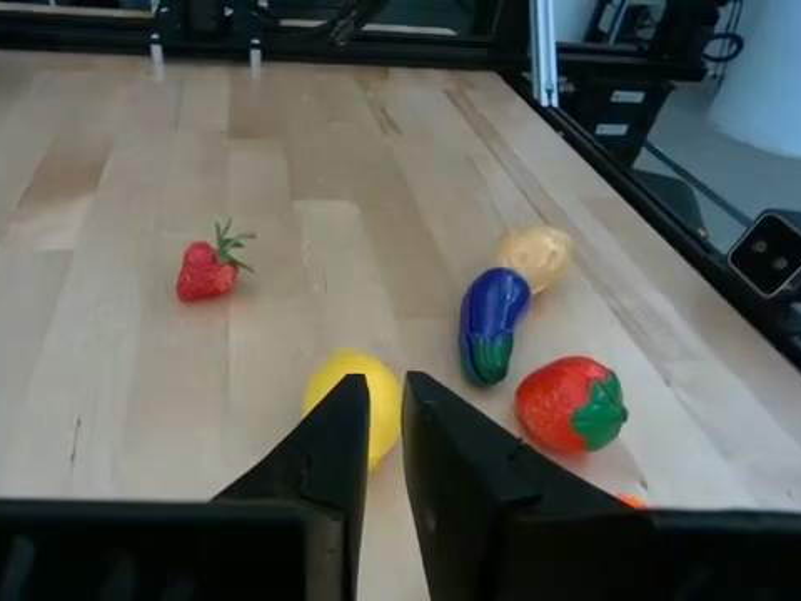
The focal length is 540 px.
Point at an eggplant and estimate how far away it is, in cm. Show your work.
Pixel: (496, 303)
Edge pixels: (461, 316), (513, 333)
Apparent size = √((513 − 461)² + (333 − 316)²) = 55 px
Physical size ≈ 2.8 cm
Depth = focal length × physical size ÷ apparent size = 540 × 2.8 ÷ 55 = 27.5 cm
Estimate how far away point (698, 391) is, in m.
0.291
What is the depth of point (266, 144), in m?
0.463
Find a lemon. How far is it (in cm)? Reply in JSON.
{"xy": [351, 361], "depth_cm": 23.4}
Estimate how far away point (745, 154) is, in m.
2.588
